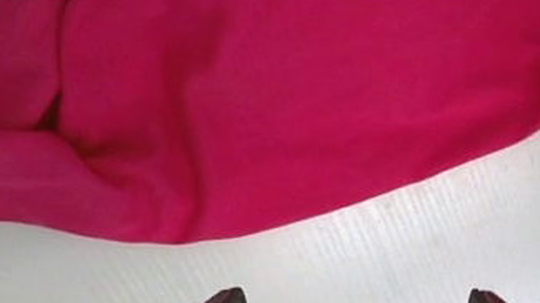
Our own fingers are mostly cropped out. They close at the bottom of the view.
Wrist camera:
<question>Is the gripper to the left of the pink t-shirt at (310, 47) in the image? Return a boolean.</question>
<answer>False</answer>
